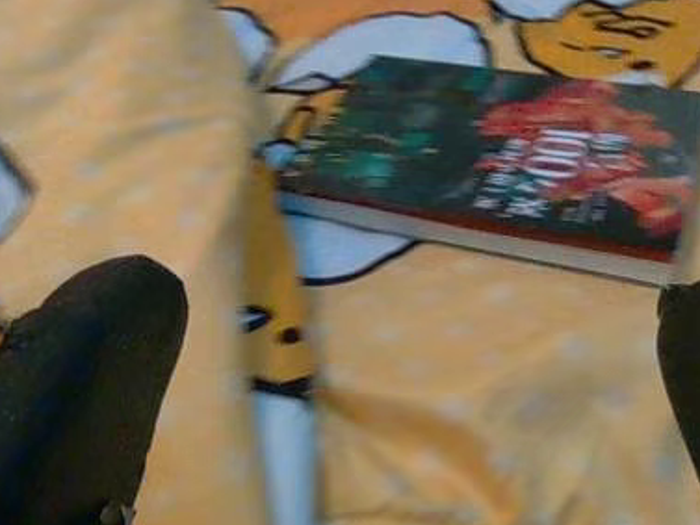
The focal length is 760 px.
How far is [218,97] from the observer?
0.382 metres

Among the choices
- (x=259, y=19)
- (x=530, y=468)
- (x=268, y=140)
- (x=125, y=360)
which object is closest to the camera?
(x=125, y=360)

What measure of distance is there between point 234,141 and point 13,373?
11.39 inches

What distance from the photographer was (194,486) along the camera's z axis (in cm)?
24.9

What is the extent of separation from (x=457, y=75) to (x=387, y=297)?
179 millimetres

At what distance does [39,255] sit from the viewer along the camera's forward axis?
30.6 centimetres

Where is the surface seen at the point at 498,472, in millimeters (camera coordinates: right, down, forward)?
(54, 77, 274)

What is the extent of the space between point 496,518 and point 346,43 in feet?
1.132

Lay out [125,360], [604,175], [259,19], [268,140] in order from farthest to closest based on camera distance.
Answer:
[259,19], [268,140], [604,175], [125,360]

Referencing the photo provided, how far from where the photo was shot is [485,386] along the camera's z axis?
0.953ft

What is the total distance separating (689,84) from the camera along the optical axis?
422mm

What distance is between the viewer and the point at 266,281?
311mm

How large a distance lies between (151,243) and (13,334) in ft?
0.733

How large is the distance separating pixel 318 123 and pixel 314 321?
0.153m

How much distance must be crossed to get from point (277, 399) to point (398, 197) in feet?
0.451

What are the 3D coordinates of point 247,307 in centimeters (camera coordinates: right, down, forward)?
(-4.0, 1.7, 29.3)

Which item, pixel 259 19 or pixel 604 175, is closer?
pixel 604 175

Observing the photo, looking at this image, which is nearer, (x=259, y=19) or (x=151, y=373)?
(x=151, y=373)

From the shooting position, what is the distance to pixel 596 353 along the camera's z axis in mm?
297

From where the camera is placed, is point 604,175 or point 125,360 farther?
point 604,175

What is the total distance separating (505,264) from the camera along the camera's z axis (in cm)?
34.1

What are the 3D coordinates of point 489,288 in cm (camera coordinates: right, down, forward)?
(6.2, 1.2, 33.1)

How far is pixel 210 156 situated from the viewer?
0.335 m
